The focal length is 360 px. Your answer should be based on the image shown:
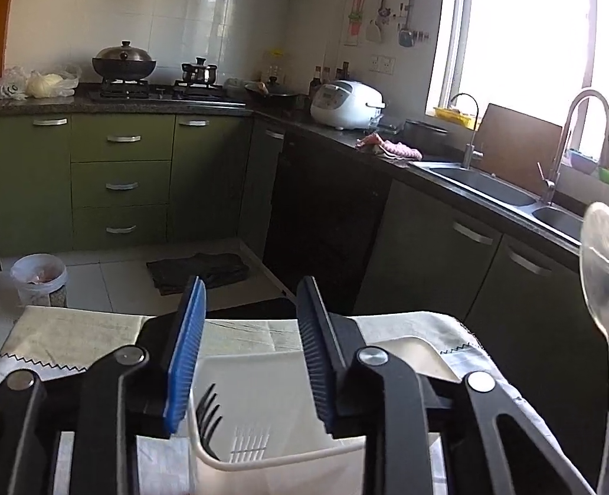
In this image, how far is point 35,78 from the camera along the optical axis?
45.01 inches

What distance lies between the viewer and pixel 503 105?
4.114 feet

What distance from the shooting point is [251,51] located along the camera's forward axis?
202.5 cm

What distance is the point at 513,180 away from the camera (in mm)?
1189

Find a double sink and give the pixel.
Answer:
(484, 184)

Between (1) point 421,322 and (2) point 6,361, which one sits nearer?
(2) point 6,361

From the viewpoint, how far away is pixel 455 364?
1.422 feet

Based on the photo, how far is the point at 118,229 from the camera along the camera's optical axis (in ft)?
5.103

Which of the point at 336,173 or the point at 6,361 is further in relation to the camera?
the point at 336,173

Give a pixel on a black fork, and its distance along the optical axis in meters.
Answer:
(207,410), 0.148 meters

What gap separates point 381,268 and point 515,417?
1.138 metres

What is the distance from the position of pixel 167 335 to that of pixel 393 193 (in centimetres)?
106.7

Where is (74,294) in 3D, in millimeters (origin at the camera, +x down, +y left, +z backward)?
(233, 978, -1342)

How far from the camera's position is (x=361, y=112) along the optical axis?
146.9 cm

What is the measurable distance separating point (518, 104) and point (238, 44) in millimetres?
1634

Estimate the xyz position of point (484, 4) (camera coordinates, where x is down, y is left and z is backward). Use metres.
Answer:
(-1.063, -0.895, -1.256)

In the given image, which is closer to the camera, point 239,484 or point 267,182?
point 239,484

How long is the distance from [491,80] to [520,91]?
155mm

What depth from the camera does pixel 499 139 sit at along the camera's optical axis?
1243 millimetres

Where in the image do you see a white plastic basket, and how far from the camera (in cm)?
[271, 490], 14.3 cm
